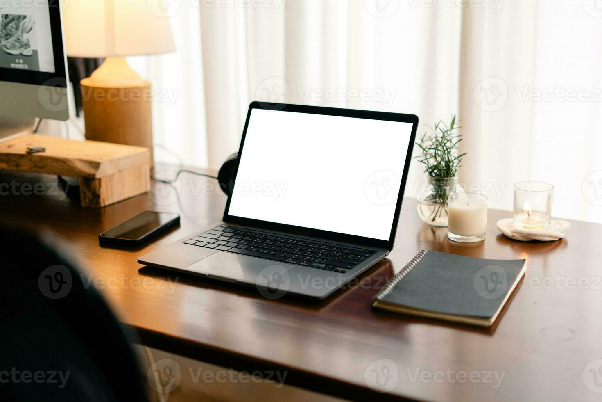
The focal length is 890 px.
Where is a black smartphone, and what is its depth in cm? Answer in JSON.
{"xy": [139, 228], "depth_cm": 147.5}
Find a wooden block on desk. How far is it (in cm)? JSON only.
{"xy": [114, 187], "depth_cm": 166.6}
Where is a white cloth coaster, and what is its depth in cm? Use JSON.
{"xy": [531, 234], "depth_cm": 142.2}
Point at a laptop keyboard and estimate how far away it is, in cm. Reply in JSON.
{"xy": [281, 248], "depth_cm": 137.2}
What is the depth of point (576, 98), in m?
1.98
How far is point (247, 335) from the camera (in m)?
1.15
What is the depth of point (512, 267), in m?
1.30
